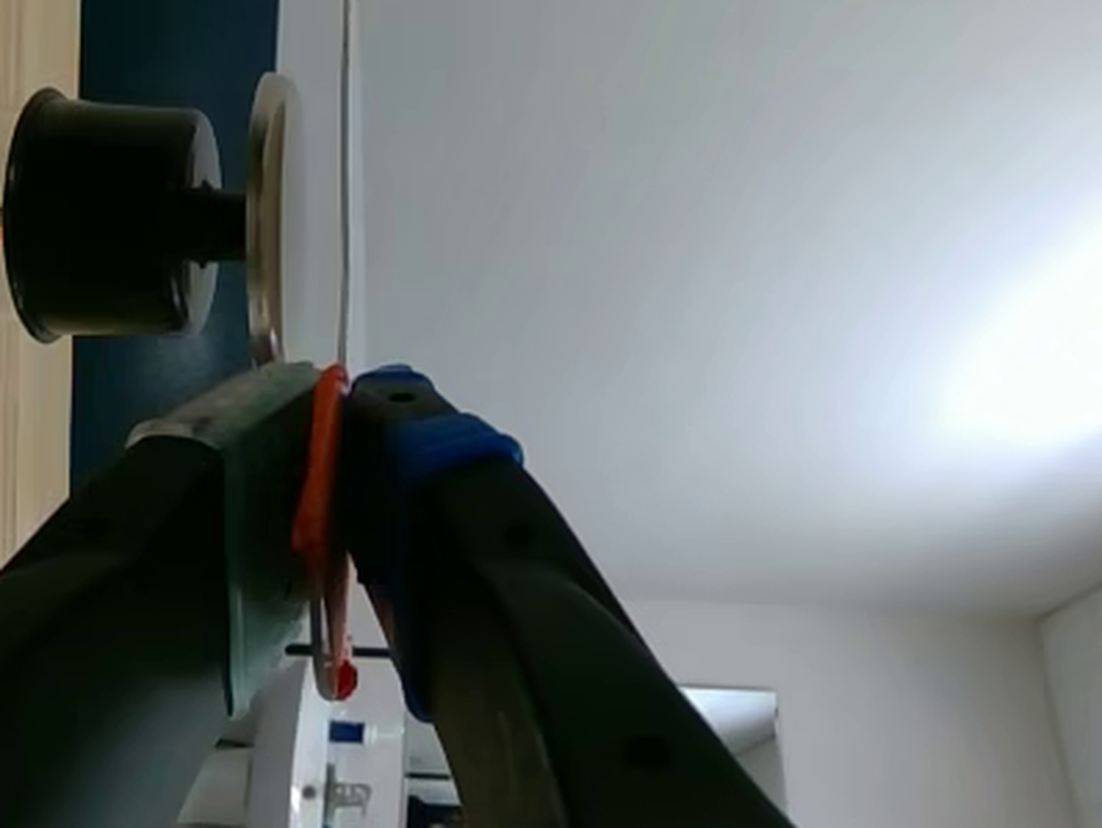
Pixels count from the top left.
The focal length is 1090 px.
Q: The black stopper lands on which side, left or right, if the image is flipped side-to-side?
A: Right.
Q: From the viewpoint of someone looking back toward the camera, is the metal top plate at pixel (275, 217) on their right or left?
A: Right.
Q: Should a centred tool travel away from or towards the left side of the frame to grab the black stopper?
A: Towards.
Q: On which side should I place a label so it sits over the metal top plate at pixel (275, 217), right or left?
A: Left.
